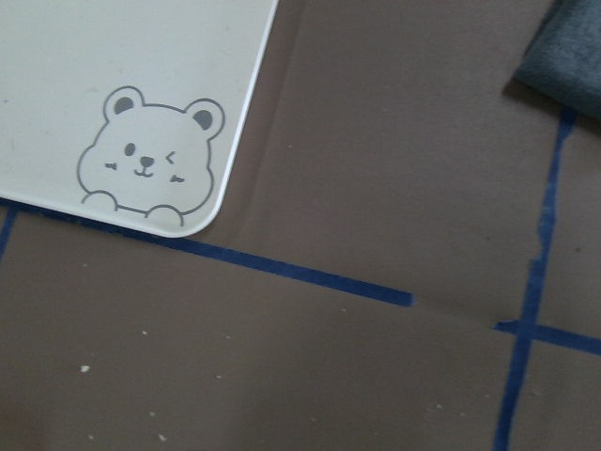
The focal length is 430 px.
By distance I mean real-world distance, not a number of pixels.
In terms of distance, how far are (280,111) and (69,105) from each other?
0.18 m

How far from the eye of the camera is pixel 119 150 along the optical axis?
345 mm

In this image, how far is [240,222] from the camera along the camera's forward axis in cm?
32.0

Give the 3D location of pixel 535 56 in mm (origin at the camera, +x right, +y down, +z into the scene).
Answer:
(156, -112, 289)

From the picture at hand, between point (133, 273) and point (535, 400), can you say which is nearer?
point (535, 400)

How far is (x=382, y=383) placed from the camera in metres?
0.29

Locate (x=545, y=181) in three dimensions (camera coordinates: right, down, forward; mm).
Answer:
(163, -28, 290)

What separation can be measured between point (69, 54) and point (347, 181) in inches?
10.48

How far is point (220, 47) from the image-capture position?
347 millimetres

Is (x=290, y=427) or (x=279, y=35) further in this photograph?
(x=279, y=35)

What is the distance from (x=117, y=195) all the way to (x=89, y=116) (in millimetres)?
75

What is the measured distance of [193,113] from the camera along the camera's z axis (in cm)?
34.0

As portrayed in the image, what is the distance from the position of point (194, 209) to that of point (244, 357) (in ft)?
0.37

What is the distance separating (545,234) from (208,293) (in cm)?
23.4

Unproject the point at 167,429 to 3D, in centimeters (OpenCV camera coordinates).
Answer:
(-9.4, 14.4, 30.4)

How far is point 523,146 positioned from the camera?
296mm

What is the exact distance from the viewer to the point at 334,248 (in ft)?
1.00

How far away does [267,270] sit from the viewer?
311mm

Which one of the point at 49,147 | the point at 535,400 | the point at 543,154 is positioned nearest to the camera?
the point at 535,400

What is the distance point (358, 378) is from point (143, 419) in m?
0.15

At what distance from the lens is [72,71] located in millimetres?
367

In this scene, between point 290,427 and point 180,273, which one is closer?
point 290,427

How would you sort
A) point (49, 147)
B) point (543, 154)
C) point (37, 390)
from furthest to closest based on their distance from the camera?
point (49, 147), point (37, 390), point (543, 154)
